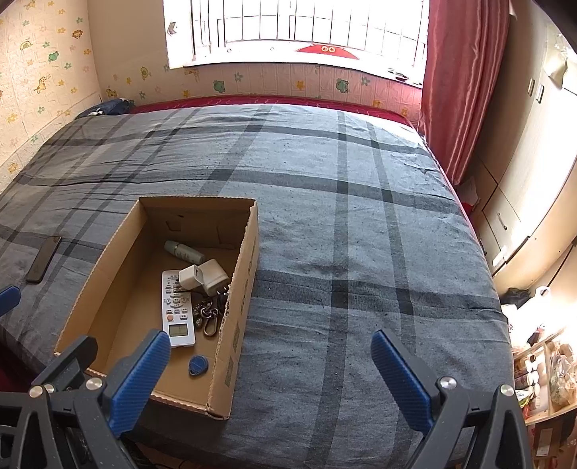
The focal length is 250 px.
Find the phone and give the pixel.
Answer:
[43,258]

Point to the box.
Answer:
[245, 295]

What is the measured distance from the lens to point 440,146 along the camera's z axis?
109.2cm

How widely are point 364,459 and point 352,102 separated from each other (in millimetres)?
1493

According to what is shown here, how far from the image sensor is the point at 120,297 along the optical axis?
32.3 centimetres

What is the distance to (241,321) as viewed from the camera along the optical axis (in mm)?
311

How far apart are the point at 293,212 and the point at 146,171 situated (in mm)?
486

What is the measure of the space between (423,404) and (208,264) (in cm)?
37.1

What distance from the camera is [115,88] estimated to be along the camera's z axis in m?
1.198

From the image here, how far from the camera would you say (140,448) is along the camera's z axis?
0.197 metres

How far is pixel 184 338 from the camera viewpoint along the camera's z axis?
0.302 metres

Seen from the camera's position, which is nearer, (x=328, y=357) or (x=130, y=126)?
(x=328, y=357)

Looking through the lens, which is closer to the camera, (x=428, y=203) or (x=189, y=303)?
(x=189, y=303)

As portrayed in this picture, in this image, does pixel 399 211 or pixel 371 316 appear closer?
pixel 371 316

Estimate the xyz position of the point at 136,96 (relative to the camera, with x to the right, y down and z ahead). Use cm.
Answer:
(-101.9, -100.0, 126.7)

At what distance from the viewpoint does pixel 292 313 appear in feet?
1.175

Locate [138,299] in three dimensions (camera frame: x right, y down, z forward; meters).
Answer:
(-0.259, 0.107, 0.354)

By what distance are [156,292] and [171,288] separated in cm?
4.7

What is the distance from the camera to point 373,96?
1177 mm
